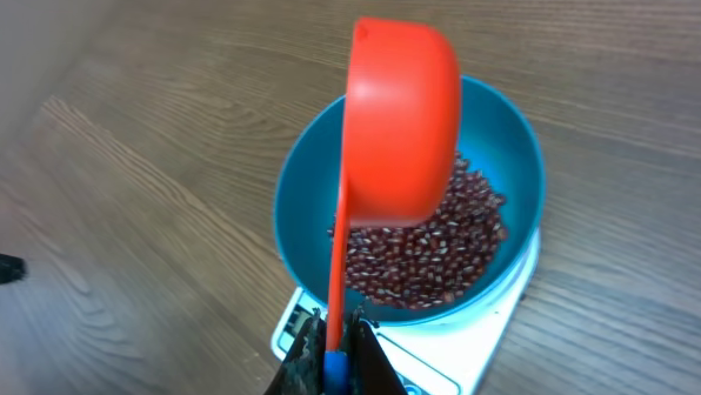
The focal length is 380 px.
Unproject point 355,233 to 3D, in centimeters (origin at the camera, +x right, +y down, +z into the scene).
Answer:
(0.4, 2.6, 28.0)

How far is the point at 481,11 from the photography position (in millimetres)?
398

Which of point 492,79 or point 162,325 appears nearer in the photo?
point 492,79

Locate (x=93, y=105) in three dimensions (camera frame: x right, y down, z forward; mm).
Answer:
(-435, -156, 638)

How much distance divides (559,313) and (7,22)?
2.992 ft

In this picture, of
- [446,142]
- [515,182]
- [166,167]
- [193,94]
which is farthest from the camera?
[193,94]

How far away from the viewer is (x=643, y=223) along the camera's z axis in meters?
0.263

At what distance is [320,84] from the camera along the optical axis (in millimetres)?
445

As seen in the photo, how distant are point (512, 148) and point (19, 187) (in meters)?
0.751

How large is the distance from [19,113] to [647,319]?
969mm

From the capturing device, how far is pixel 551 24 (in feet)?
1.178

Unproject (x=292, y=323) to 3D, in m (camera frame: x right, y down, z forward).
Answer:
(-0.048, 0.104, 0.313)

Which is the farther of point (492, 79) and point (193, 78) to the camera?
point (193, 78)

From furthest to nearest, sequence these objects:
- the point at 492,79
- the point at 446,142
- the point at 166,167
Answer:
the point at 166,167 > the point at 492,79 > the point at 446,142

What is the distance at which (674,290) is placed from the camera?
0.241m

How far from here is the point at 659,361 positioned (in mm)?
230

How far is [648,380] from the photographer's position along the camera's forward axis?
0.228m

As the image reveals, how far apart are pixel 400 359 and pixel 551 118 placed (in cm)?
23.0

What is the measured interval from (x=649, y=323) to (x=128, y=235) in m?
0.513

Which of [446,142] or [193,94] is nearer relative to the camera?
[446,142]

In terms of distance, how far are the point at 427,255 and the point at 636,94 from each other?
0.718 ft

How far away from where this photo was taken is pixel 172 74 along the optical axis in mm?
580

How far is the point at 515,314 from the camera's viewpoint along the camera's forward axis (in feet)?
0.885
